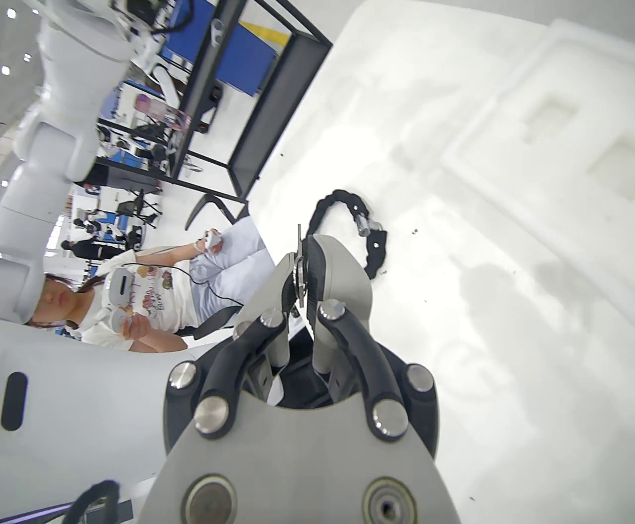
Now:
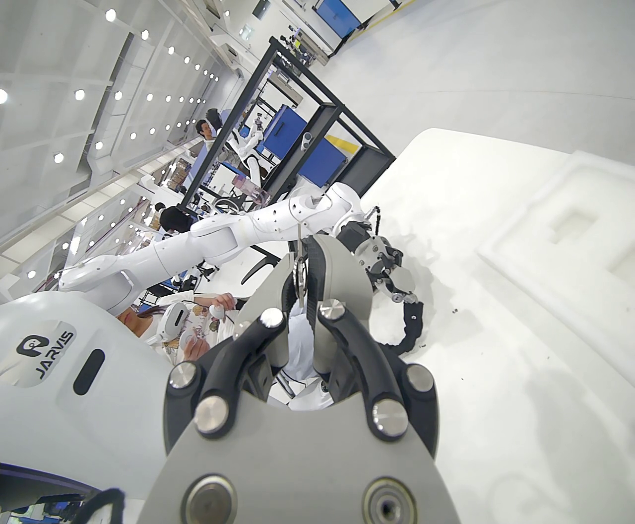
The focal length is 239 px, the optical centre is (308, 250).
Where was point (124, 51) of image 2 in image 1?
out of view
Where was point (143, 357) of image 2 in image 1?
[77, 356]
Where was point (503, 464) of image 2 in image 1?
[470, 377]
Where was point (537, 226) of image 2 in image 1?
[508, 121]
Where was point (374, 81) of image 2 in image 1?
out of view
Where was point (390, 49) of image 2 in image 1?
out of view
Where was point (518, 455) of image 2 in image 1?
[484, 368]
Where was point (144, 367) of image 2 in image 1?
[83, 366]
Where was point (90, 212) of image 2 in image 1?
out of view
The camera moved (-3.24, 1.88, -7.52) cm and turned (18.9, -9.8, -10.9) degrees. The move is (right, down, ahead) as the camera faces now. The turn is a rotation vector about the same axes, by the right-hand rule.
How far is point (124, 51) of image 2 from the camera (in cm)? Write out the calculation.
Same point in image 1: out of view, so can't triangulate
Depth ≈ 311.2 cm
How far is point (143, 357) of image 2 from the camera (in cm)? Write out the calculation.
Same point in image 1: (77, 356)
Lens distortion: too large to triangulate
Depth ≈ 40.5 cm
